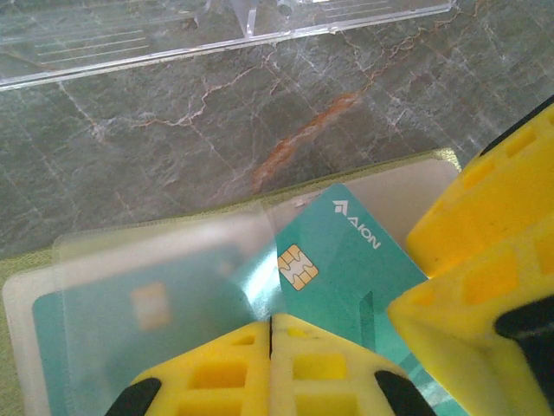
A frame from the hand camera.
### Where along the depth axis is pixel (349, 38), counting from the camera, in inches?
5.2 in

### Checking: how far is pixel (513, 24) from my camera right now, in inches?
6.3 in

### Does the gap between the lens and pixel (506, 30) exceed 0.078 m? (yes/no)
yes

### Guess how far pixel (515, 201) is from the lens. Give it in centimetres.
8.3 cm

